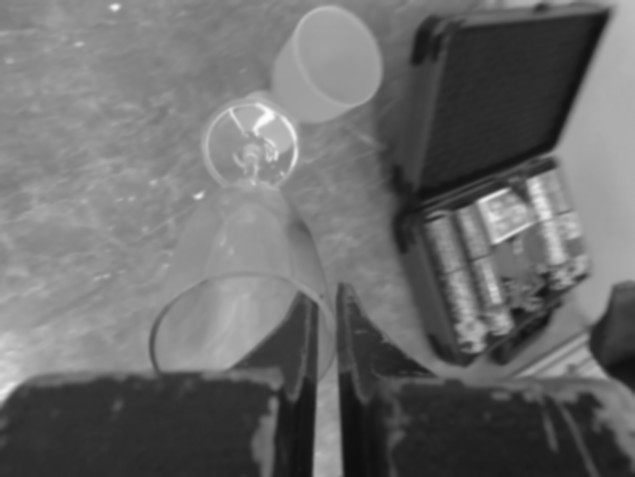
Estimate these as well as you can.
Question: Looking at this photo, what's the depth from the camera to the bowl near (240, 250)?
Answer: Approx. 0.126 m

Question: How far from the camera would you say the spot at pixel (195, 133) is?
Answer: Approx. 0.459 m

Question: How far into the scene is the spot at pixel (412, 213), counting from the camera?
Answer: Approx. 0.527 m

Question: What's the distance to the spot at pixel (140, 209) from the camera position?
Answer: Approx. 0.428 m

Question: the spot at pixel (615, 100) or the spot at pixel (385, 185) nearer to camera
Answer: The spot at pixel (385, 185)

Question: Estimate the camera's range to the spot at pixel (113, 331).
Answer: Approx. 0.407 m

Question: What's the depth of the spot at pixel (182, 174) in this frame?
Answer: Approx. 0.449 m

